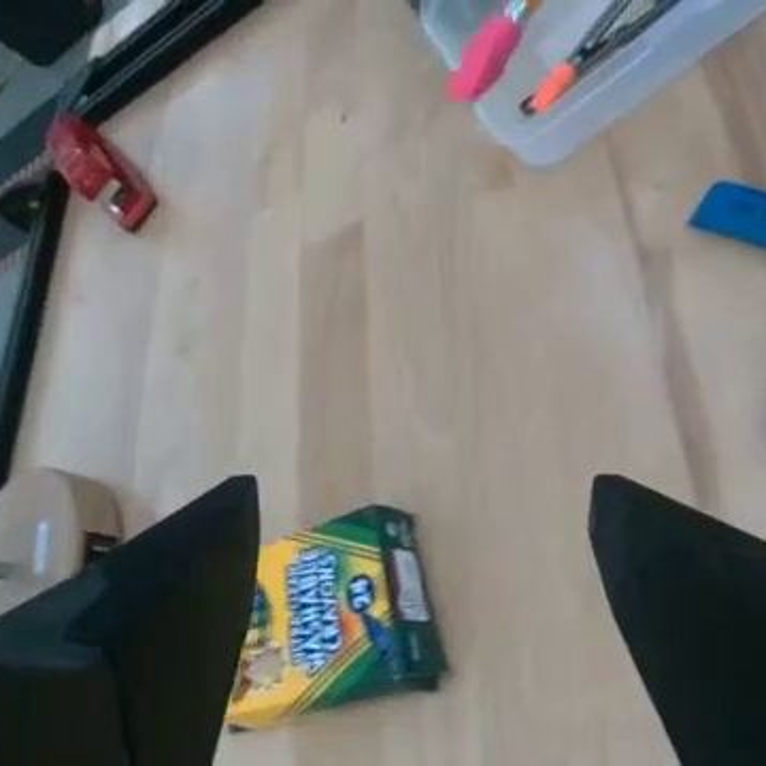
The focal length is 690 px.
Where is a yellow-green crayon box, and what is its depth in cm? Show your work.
Position in the image: (326, 618)
Edge pixels: (299, 532), (339, 704)
Size in pixels = √((339 - 299)² + (704 - 532)²) = 177 px
True size ≈ 7.4 cm
Depth = focal length · true size / size in pixels = 690 · 7.4 / 177 = 28.8 cm
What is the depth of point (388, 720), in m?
0.28
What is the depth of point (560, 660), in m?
0.25
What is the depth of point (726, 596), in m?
0.07
